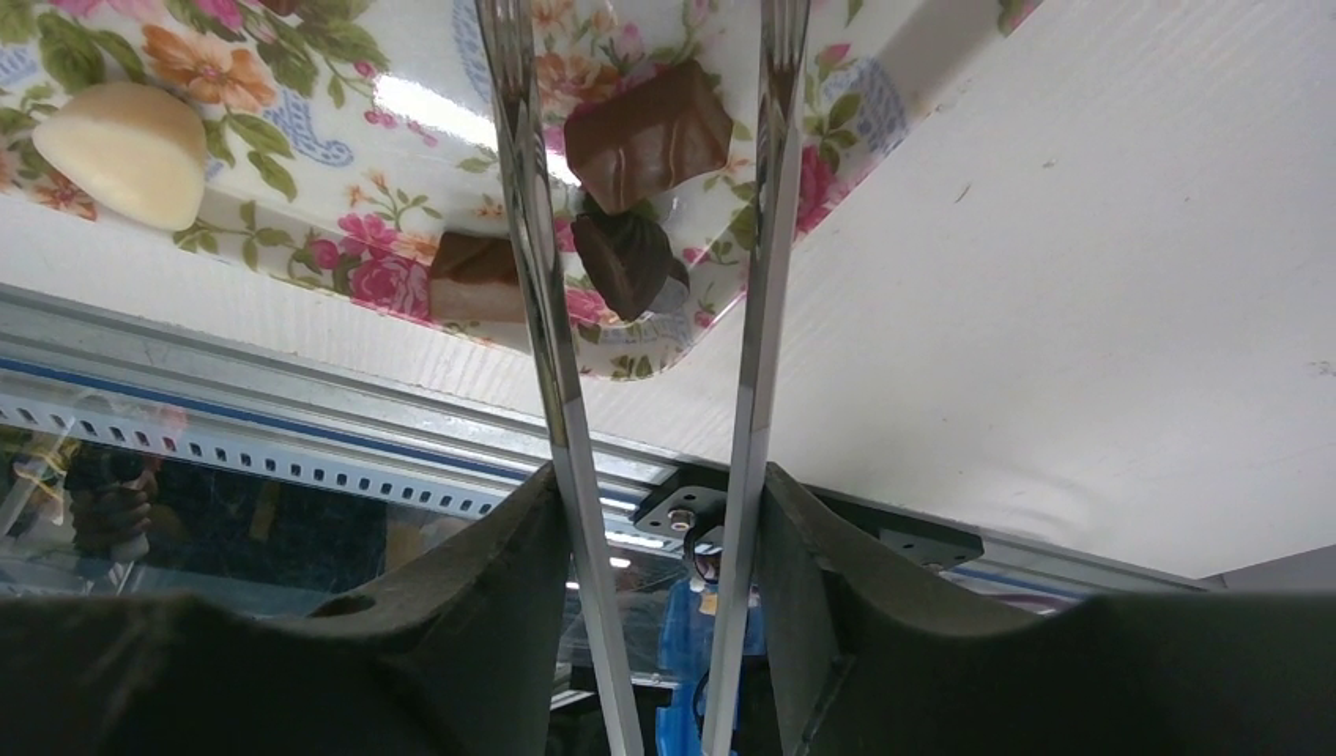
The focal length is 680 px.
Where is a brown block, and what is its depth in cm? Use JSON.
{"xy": [646, 134], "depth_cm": 14.6}
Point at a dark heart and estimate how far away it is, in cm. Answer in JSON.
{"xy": [623, 260], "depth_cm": 16.8}
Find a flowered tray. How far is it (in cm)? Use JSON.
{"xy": [315, 95], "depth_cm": 15.6}
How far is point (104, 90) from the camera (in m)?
0.148
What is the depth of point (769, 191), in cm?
11.4
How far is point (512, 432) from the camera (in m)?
0.304
